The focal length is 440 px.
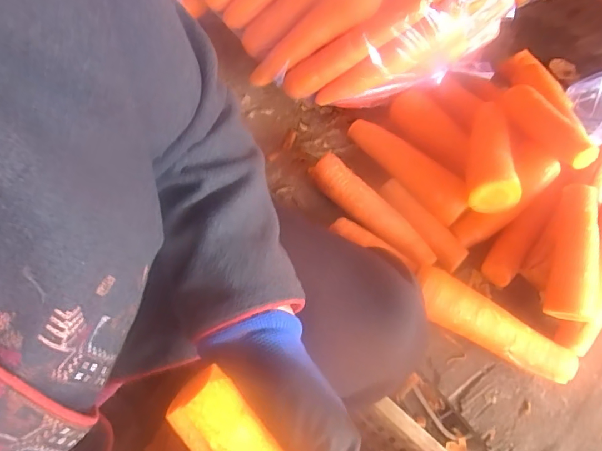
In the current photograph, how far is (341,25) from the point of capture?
0.544 m

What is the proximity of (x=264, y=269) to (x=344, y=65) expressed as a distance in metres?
0.360

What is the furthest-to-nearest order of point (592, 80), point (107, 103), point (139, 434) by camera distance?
point (139, 434)
point (592, 80)
point (107, 103)

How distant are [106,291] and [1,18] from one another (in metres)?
0.120

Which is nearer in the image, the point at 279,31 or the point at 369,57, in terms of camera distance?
the point at 369,57

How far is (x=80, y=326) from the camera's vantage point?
0.679 feet

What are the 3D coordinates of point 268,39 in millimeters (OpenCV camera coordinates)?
(-45, -260, 618)

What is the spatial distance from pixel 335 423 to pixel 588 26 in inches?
35.10

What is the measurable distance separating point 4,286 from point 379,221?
0.404m

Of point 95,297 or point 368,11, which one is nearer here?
point 95,297

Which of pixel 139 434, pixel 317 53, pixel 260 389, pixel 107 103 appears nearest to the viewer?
pixel 107 103

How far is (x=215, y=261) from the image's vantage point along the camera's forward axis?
0.284 metres

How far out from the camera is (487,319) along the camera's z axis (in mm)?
457

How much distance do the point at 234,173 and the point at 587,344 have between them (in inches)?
16.21

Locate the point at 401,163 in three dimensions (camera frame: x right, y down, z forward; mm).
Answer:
(133, -83, 586)

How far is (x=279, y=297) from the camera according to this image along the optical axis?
0.940ft

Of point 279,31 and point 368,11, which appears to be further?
point 279,31

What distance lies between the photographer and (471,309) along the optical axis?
0.463m

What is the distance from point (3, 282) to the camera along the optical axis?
0.188 m

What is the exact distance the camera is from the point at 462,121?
0.628 meters

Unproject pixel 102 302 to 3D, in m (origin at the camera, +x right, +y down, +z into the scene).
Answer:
(-0.096, 0.037, 0.215)

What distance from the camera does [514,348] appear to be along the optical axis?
45.1 cm

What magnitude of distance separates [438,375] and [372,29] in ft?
1.305
